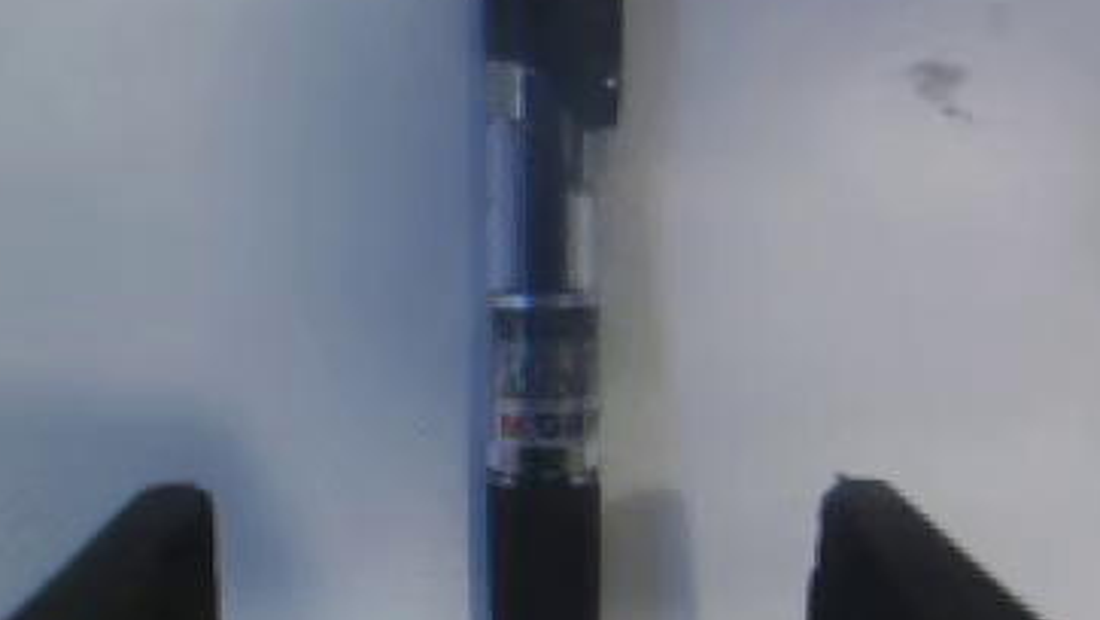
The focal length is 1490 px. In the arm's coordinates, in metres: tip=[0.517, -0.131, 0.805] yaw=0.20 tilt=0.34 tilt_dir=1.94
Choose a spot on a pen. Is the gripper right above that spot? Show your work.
Pen: pixel (548, 341)
Spot straight below the gripper: (525, 524)
Gap right in the image: about 0.001 m
Gap up in the image: about 0.017 m
Image right, in the arm's axes = (cos(yaw), sin(yaw)) = (cos(0.20), sin(0.20)) = (0.980, 0.199)
Image up, in the arm's axes = (-sin(yaw), cos(yaw)) = (-0.199, 0.980)
Move = gap right * image right + gap up * image up = 0.001 * (0.980, 0.199) + 0.017 * (-0.199, 0.980) = (-0.002, 0.017) m
Target = tip + move = (0.517, -0.131) + (-0.002, 0.017) = (0.515, -0.114) m
Distance to move = sqrt((-0.002)^2 + 0.017^2) = 0.017 m
Lined up (within 0.02 m)? 0.017 < 0.02, so yes
